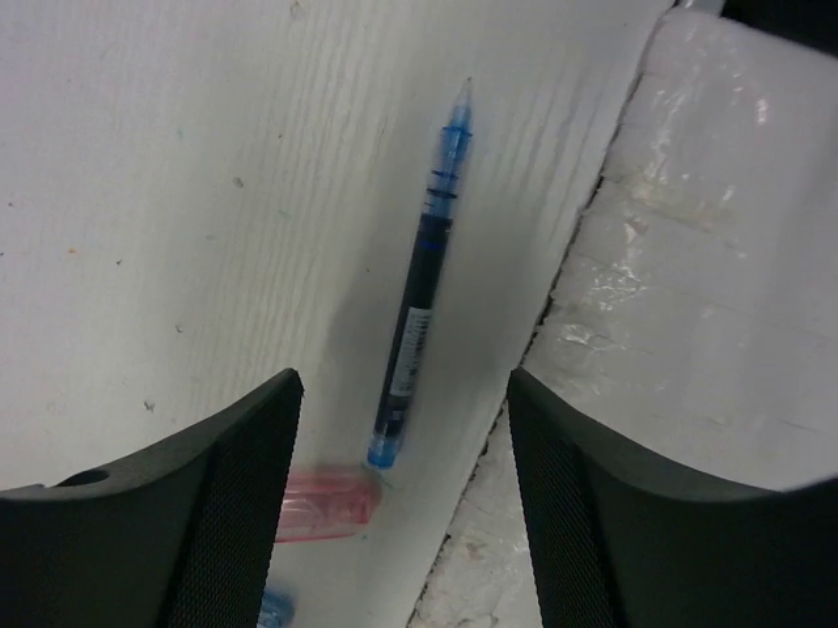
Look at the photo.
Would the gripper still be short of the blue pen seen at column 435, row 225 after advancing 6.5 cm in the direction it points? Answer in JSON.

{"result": false}

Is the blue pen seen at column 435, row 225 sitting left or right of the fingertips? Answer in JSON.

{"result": "right"}

